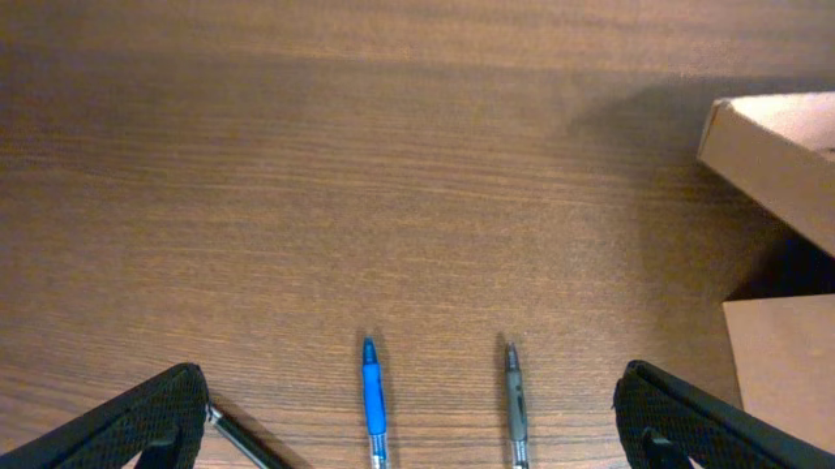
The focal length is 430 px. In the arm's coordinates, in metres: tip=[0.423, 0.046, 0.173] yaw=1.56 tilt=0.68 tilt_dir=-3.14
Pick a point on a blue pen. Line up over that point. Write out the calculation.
Blue pen: pixel (372, 375)
Where the gripper would land: (421, 351)
Offset right in the image ≈ -0.030 m
Offset up in the image ≈ -0.014 m
Image right, in the arm's axes = (cos(yaw), sin(yaw)) = (cos(1.56), sin(1.56)) = (0.011, 1.000)
Image up, in the arm's axes = (-sin(yaw), cos(yaw)) = (-1.000, 0.011)
Move = offset right · image right + offset up · image up = -0.030 · (0.011, 1.000) + (-0.014) · (-1.000, 0.011) = (0.014, -0.030) m
Target = tip + move = (0.423, 0.046) + (0.014, -0.030) = (0.437, 0.016) m
Distance to move = √(0.014² + (-0.030)²) = 0.033 m
Lined up to begin with (within 0.02 m)? 0.033 ≥ 0.02, so no
